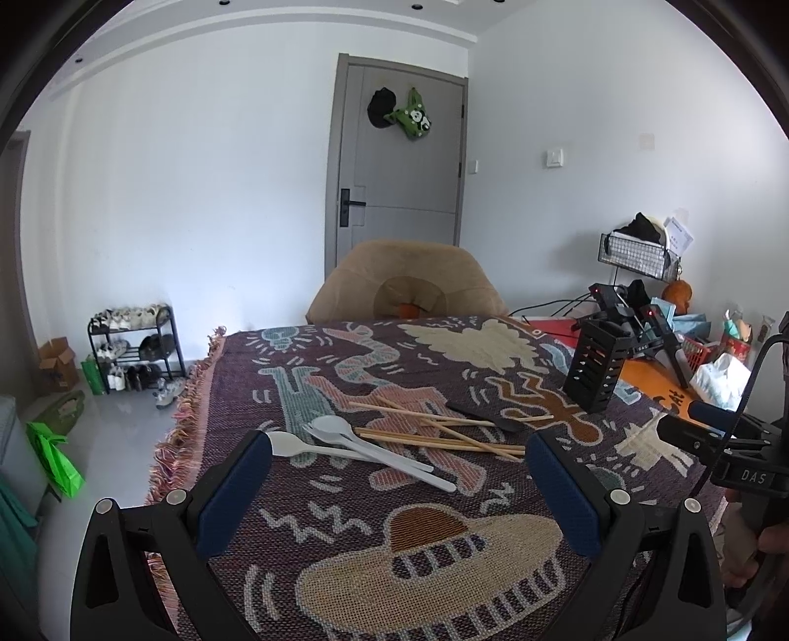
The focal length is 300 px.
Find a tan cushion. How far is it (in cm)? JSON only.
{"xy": [382, 274], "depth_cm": 84.1}
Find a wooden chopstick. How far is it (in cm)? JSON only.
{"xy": [401, 410], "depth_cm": 35.3}
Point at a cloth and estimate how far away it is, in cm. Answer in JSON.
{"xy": [340, 548], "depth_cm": 18.9}
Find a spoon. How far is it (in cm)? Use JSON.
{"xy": [335, 430], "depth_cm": 30.6}
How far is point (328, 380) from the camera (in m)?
0.417
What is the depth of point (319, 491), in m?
0.240
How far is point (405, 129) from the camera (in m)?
1.442
